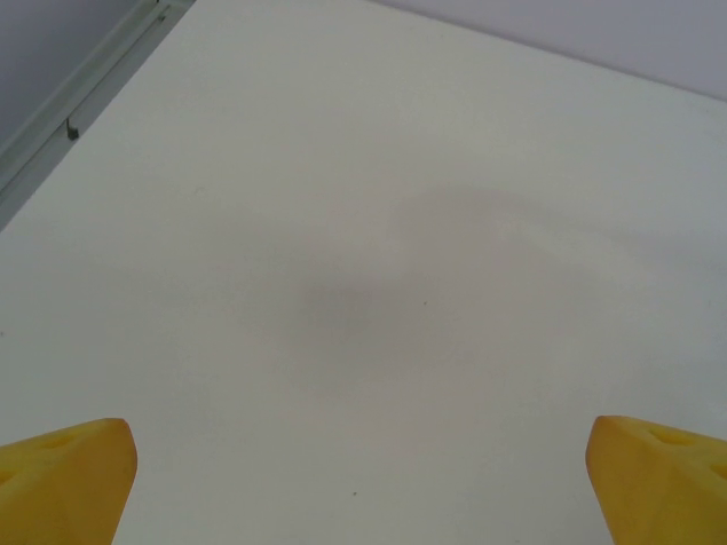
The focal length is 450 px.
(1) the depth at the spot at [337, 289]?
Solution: The spot at [337, 289] sits about 31.6 cm away.
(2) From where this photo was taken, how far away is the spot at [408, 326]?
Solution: That's 30.8 cm.
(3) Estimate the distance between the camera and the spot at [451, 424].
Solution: Somewhere near 28.0 cm.
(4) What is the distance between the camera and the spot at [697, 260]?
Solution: Roughly 35.9 cm.
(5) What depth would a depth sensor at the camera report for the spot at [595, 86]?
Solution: 44.8 cm or so.
